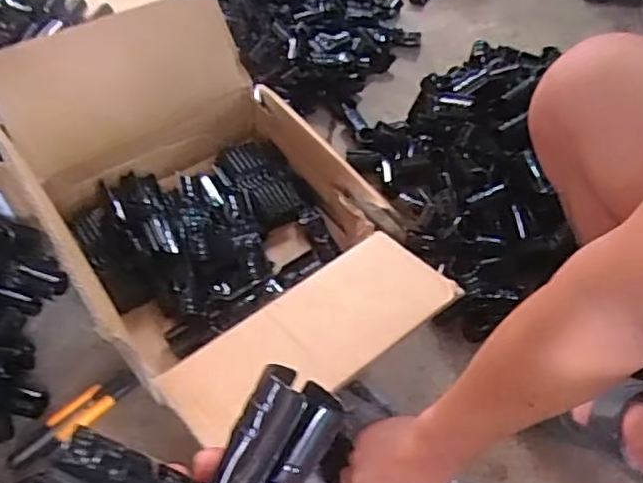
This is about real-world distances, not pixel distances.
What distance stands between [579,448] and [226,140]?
598 mm

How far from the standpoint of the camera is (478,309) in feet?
2.534

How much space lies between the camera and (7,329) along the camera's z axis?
30.53 inches

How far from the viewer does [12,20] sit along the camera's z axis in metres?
0.959

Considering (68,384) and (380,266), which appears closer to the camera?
(380,266)

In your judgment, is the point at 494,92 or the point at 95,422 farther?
the point at 494,92

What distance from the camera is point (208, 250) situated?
0.778m

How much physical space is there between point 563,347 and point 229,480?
0.883 ft

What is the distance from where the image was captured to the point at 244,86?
86.4 cm

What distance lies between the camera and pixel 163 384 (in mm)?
628

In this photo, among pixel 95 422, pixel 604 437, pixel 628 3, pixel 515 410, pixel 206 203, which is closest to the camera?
pixel 515 410

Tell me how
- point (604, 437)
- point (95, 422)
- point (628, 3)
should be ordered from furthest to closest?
point (628, 3) > point (95, 422) > point (604, 437)

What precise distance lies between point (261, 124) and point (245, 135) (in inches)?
1.08

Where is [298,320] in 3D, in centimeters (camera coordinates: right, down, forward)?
(-2.3, 8.1, 64.5)

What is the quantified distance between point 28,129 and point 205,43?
23.9 cm

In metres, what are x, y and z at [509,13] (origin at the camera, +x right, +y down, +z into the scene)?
(0.370, -0.449, 1.214)

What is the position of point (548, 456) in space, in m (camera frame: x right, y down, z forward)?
(0.254, 0.241, 0.686)

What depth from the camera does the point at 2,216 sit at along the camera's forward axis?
0.905m

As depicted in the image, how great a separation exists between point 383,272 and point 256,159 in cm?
29.5

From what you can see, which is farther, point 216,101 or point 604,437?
point 216,101

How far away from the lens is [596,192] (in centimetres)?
49.1

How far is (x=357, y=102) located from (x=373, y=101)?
0.033 meters

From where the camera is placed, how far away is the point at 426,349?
2.512 feet
